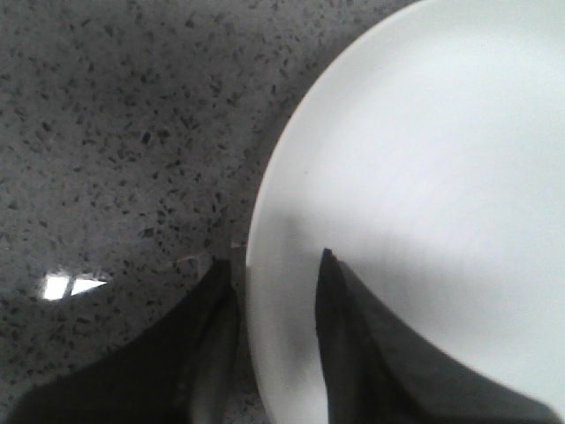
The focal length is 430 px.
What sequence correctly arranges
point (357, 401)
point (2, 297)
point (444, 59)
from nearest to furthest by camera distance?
point (357, 401)
point (2, 297)
point (444, 59)

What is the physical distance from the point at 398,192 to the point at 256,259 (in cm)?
5.4

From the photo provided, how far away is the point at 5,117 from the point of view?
0.125 metres

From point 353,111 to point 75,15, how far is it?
0.089 meters

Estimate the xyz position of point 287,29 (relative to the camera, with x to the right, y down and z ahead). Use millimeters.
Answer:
(1, -53, 143)

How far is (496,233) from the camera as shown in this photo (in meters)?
0.151

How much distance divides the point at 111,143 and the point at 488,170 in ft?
0.410

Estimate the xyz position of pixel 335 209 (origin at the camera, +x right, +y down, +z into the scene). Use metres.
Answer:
(0.017, 0.006, 0.139)

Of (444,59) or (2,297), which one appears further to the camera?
(444,59)

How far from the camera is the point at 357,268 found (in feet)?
0.460

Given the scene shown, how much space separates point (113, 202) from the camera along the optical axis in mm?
130

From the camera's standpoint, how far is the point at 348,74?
0.130 metres

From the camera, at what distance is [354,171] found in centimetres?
14.0

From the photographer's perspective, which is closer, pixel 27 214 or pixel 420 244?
pixel 27 214

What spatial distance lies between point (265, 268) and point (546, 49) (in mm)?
125

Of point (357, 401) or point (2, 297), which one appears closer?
point (357, 401)

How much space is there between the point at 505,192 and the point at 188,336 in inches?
4.82

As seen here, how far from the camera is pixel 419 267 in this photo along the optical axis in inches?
5.72

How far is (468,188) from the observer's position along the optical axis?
15.0 centimetres

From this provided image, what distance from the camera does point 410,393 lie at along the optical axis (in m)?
0.064

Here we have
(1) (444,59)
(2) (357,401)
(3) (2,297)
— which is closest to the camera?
(2) (357,401)

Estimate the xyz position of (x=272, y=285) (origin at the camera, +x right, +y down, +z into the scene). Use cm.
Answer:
(-0.3, 2.8, 12.9)

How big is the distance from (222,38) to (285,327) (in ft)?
0.303
